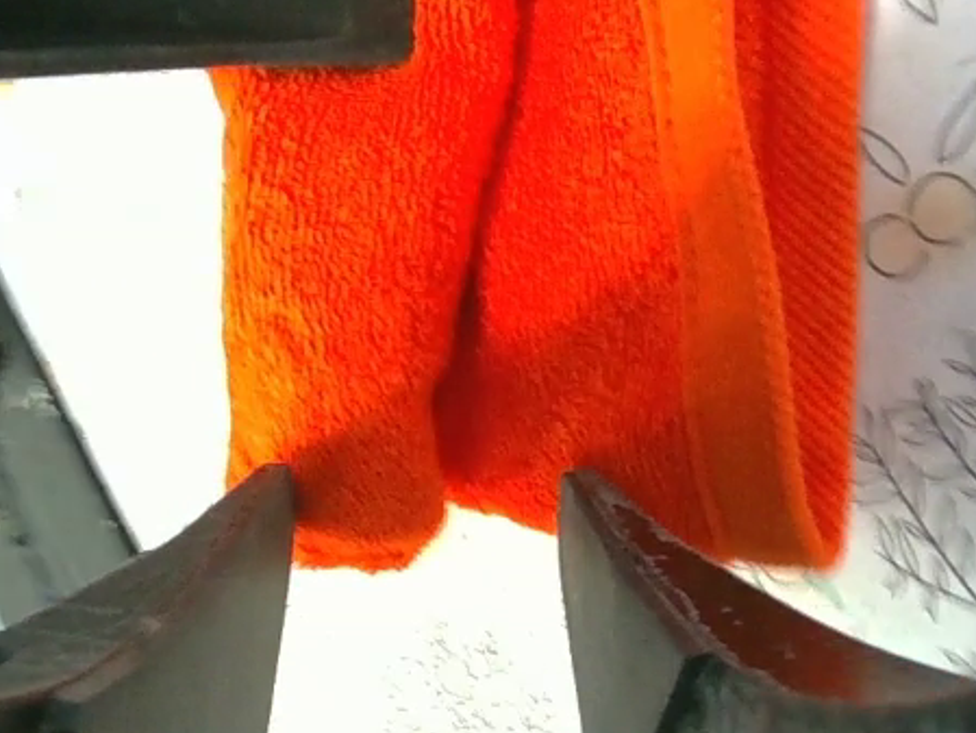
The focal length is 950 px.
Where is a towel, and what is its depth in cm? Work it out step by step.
Location: (540, 214)
Edge pixels: (227, 204), (855, 204)
Apparent size = 855 − 227 = 628 px
Real size ≈ 9.7 cm
Distance = focal length × real size ÷ apparent size = 950 × 9.7 ÷ 628 = 14.7 cm
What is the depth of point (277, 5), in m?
0.138
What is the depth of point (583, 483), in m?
0.131
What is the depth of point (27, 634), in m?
0.082
